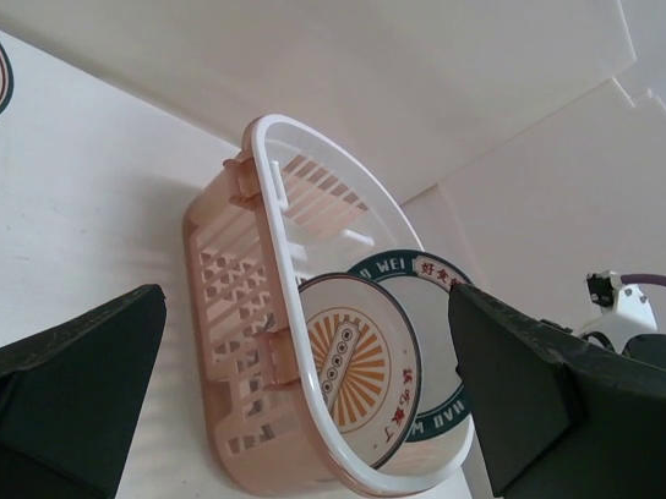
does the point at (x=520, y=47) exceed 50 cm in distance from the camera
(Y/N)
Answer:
Y
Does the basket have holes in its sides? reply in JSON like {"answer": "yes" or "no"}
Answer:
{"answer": "yes"}
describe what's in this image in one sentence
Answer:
A wrist or gripper camera view, with dark gripper fingers at both sides, of a pink and white plastic basket holding two round decorated plates on a white surface.
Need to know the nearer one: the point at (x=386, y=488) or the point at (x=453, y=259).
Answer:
point at (x=386, y=488)
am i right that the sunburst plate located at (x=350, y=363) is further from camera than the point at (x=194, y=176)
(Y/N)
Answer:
N
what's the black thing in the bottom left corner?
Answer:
It's one of the gripper's fingers.
